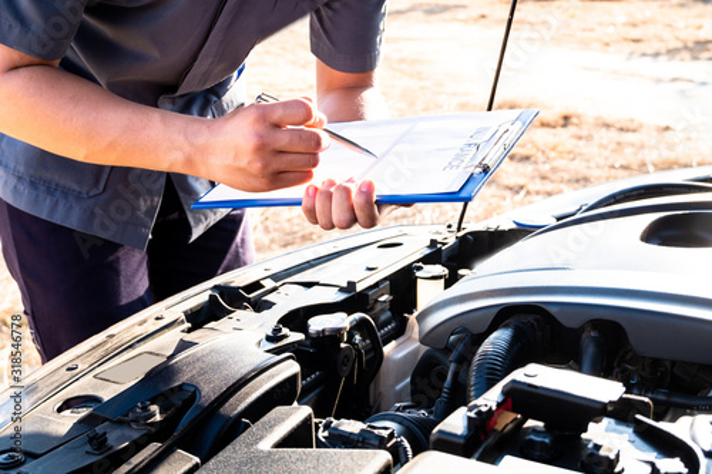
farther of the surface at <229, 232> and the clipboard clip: surface at <229, 232>
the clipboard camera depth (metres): 1.29
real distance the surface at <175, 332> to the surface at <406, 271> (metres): 0.32
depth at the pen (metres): 1.34
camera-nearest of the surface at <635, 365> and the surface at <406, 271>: surface at <635, 365>
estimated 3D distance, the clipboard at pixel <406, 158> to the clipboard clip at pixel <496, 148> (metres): 0.10
